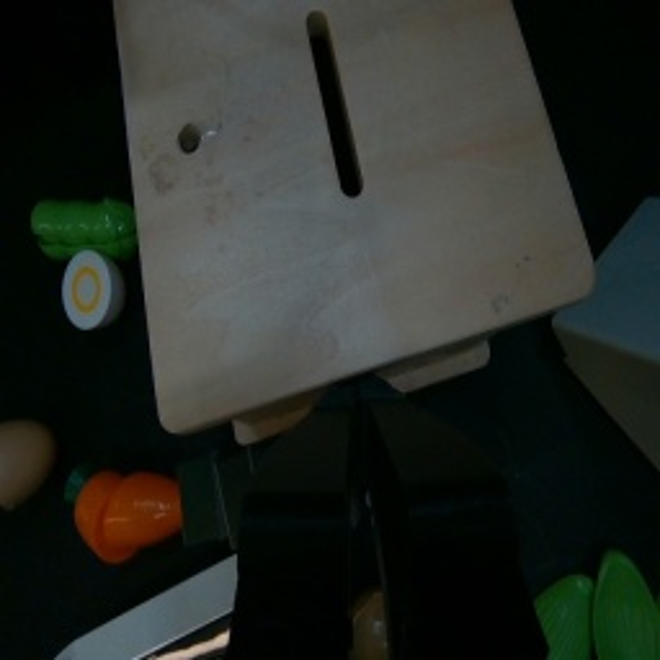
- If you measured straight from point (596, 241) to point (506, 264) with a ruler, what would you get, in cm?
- ~16.4 cm
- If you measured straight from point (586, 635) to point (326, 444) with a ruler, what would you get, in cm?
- ~19.9 cm
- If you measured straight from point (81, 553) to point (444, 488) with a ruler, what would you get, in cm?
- ~27.8 cm
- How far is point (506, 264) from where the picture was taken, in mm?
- ~121 mm
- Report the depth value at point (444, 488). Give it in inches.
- ~2.9 in
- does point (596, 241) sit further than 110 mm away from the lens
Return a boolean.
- true
